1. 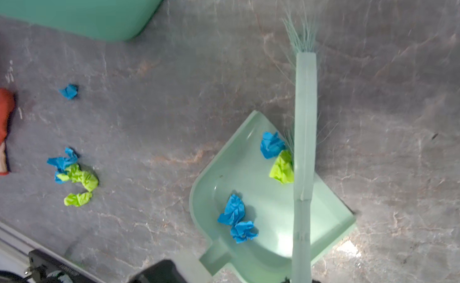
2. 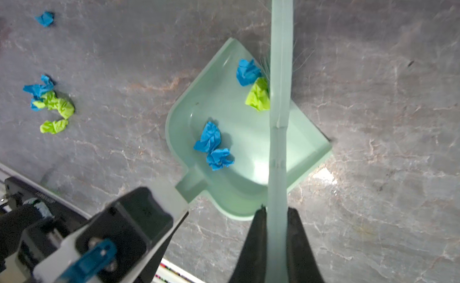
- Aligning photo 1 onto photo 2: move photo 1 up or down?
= up
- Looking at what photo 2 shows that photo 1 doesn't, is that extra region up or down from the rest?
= down
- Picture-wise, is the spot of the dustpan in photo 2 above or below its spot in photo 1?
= above
